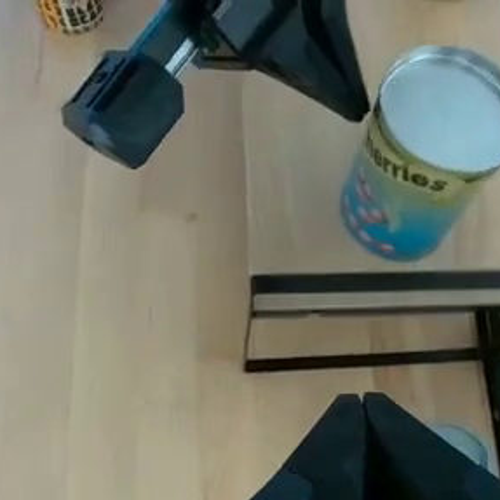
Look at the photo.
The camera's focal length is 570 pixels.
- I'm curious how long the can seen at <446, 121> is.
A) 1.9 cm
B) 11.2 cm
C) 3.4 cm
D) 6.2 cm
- B
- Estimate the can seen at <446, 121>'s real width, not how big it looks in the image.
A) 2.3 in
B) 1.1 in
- A
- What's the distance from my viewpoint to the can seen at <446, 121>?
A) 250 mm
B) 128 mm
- A
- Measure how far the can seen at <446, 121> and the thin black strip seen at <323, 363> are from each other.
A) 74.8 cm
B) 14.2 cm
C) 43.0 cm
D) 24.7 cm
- D
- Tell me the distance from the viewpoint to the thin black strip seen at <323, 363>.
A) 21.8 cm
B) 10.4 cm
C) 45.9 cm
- C
